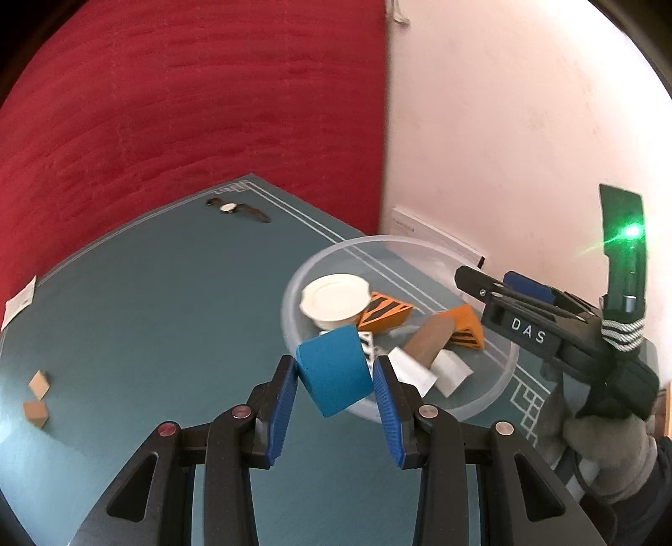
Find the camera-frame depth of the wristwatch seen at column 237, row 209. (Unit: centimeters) 42.5 centimeters
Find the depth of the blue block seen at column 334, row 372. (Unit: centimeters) 11.2 centimeters
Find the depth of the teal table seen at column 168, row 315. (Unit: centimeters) 25.4 centimeters
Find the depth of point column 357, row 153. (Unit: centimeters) 76.4 centimeters
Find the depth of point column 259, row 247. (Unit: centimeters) 35.3 centimeters
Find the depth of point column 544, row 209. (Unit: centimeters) 49.7 centimeters
